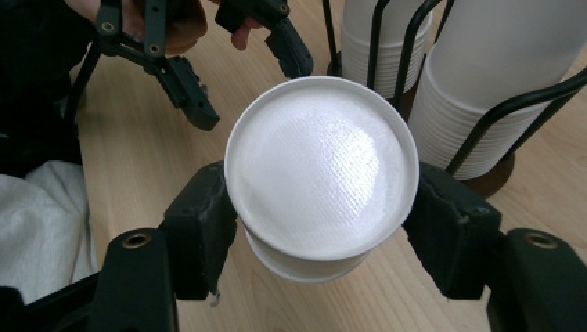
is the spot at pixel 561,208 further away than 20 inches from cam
No

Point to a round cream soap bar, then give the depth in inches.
No round cream soap bar in this image

